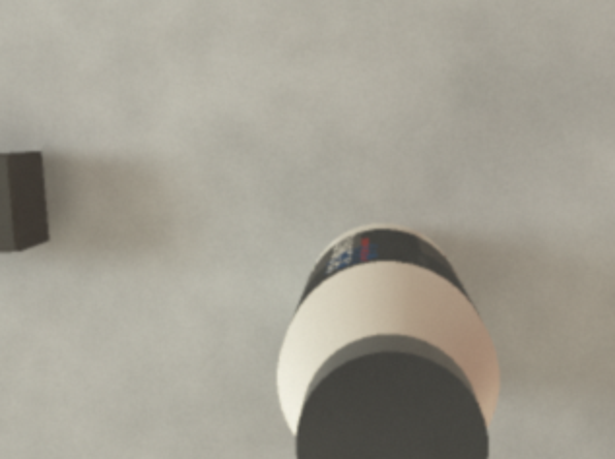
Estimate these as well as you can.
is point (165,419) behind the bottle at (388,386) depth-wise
yes
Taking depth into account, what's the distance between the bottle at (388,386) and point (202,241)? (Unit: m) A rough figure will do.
0.14 m
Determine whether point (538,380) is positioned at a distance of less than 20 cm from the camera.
no
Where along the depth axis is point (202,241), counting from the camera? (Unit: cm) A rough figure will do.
29 cm
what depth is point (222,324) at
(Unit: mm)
288 mm
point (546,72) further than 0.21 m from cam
yes
